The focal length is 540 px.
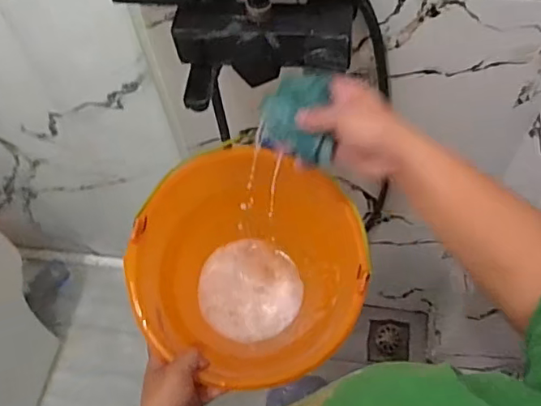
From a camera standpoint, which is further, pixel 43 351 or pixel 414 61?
pixel 43 351

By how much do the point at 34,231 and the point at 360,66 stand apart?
1.06m

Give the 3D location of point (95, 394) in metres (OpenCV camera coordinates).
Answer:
(-0.434, 0.477, 1.373)

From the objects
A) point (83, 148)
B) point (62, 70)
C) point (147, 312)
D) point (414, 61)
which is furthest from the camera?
point (83, 148)

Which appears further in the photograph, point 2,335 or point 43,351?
point 43,351

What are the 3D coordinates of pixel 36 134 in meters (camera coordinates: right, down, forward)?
(-0.454, -0.134, 1.085)

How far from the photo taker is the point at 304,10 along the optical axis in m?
0.63

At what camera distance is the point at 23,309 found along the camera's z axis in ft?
4.12

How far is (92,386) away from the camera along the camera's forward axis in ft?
4.55

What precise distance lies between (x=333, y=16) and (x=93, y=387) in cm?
114.2

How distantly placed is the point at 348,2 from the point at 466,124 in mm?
256

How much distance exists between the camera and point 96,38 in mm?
816

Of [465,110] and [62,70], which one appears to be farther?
[62,70]

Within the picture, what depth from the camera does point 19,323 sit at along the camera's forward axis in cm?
123.7

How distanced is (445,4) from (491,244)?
316 mm

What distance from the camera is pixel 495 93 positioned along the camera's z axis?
71.6 centimetres

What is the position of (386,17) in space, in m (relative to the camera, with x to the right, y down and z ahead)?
(0.141, -0.224, 0.648)

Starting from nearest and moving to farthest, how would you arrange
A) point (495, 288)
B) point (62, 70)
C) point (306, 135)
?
1. point (495, 288)
2. point (306, 135)
3. point (62, 70)

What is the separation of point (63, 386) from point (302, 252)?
0.96 metres

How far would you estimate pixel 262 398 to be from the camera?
1.41 metres

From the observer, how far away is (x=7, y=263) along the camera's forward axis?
1182 mm

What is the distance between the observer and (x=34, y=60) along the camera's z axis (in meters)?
0.91

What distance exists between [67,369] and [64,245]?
32.0cm
